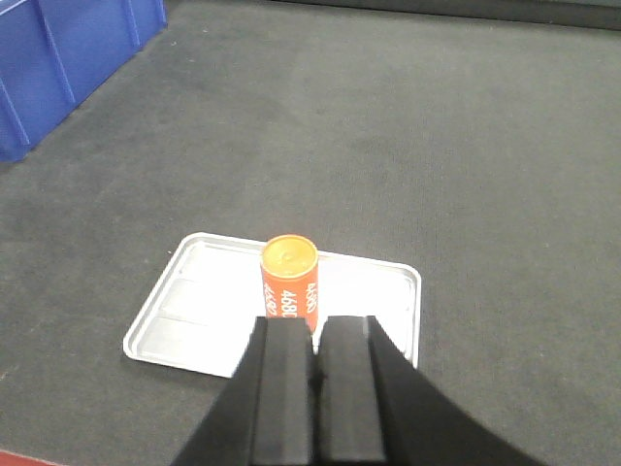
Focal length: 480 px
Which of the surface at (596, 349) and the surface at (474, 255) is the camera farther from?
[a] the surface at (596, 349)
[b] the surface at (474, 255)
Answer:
[b] the surface at (474, 255)
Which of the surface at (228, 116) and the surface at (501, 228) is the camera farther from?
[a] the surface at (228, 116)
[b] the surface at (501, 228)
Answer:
[a] the surface at (228, 116)
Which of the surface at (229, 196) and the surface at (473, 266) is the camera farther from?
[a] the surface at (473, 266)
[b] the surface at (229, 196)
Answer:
[b] the surface at (229, 196)
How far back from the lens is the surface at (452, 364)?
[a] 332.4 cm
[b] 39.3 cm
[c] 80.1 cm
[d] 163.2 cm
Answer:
[b] 39.3 cm
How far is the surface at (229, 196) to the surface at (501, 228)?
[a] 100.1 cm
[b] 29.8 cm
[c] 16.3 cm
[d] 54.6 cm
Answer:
[b] 29.8 cm
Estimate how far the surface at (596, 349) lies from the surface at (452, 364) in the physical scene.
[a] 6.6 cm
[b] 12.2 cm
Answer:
[b] 12.2 cm
